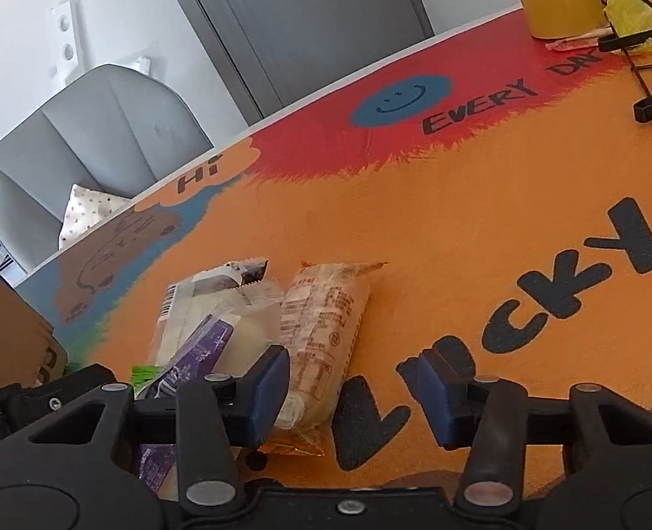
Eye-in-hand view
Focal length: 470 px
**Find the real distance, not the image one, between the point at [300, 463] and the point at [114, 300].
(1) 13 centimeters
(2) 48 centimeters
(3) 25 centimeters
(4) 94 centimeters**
(3) 25 centimeters

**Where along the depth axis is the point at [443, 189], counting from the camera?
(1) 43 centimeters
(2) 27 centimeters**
(2) 27 centimeters

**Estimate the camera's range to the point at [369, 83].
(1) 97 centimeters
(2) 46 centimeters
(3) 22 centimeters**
(2) 46 centimeters

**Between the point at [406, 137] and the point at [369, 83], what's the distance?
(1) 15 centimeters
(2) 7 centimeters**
(1) 15 centimeters

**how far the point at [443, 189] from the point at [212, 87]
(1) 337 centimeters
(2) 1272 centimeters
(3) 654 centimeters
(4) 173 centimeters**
(4) 173 centimeters

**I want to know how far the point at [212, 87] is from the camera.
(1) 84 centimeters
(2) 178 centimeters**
(2) 178 centimeters

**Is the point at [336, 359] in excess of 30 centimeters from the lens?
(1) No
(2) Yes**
(1) No

